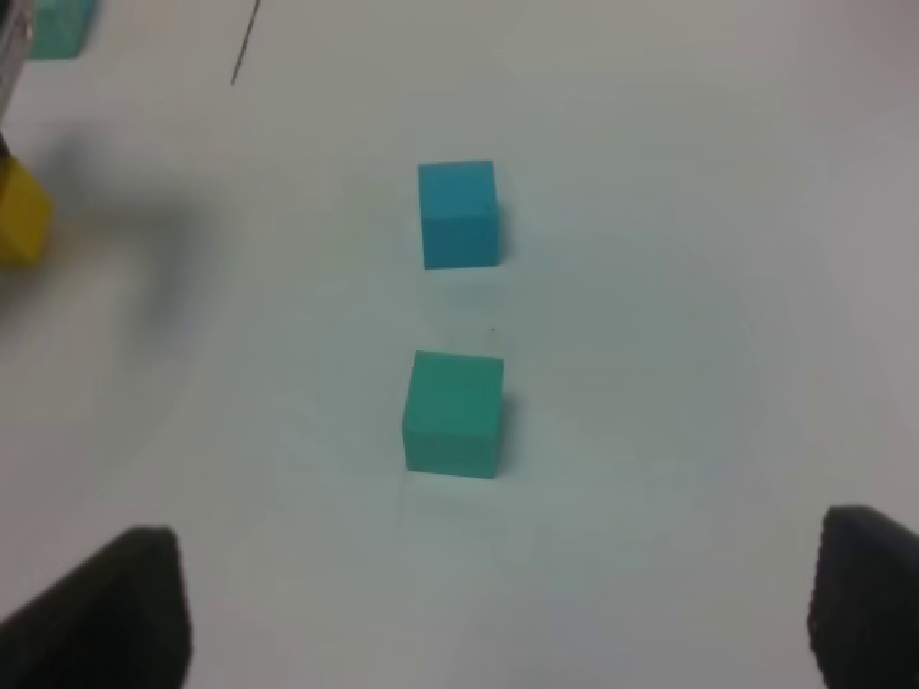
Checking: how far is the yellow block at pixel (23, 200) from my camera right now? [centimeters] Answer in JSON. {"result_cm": 45}
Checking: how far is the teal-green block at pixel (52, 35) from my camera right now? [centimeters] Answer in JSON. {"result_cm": 57}
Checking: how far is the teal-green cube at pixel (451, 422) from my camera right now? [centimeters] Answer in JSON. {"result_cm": 36}
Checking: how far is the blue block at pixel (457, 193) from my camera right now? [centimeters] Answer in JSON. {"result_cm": 44}
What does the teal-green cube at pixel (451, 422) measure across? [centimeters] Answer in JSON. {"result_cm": 4}
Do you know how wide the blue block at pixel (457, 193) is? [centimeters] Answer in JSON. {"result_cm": 4}
